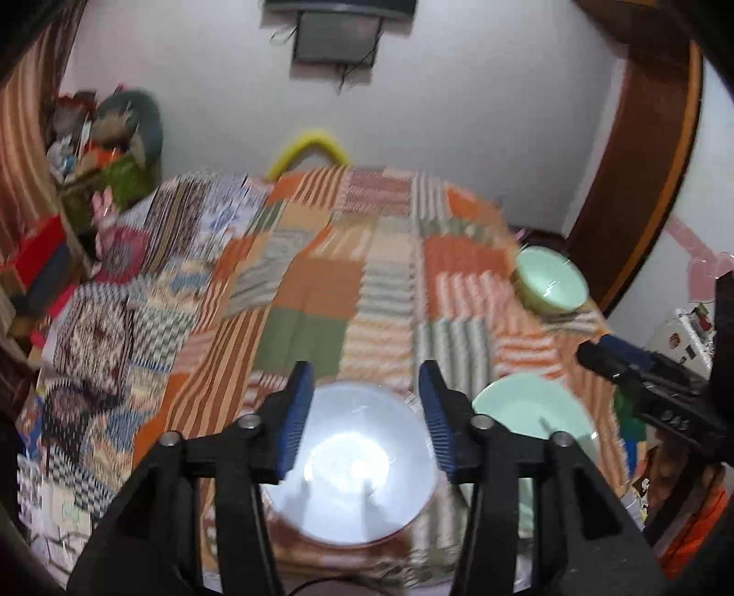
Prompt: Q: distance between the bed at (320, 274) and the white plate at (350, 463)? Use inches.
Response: 10.7 inches

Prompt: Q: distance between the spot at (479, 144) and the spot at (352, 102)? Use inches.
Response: 31.8 inches

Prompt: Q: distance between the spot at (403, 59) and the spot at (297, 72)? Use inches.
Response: 21.5 inches

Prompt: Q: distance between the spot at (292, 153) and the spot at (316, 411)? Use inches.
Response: 55.8 inches

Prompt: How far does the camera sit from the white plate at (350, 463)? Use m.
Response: 0.236 metres

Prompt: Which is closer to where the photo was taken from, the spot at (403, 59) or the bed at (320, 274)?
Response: the bed at (320, 274)

